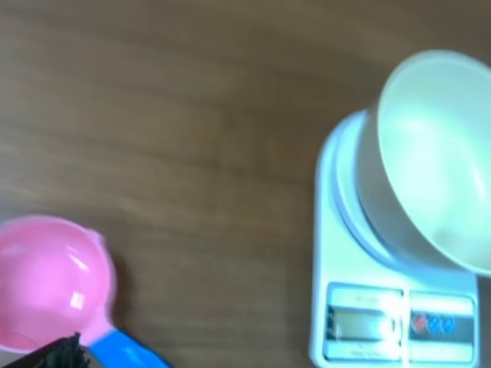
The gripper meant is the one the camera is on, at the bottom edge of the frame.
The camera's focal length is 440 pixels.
Question: Is the white scale located at (x=396, y=307) sitting left or right of the fingertips?
Answer: Right.

Question: How far do the fingertips need to slide left or right to match up with the pink scoop located at (x=34, y=280)?
Answer: Left 6.3 inches.

